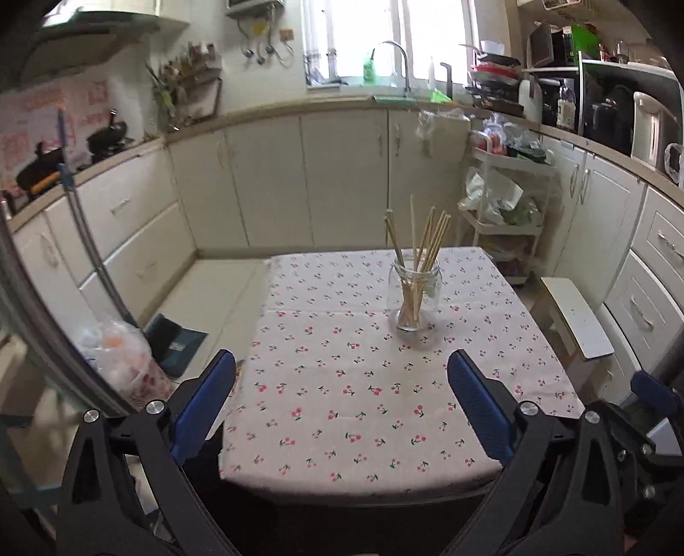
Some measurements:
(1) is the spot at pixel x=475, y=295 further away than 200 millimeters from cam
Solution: Yes
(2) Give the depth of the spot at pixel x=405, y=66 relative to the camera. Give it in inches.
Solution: About 42.5 inches
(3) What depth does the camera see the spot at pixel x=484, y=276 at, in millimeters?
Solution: About 517 millimeters
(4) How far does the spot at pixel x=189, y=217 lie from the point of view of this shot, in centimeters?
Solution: About 130.8 centimeters
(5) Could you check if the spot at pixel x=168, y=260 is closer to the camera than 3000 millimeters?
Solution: Yes
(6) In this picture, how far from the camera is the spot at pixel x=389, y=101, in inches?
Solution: About 34.8 inches
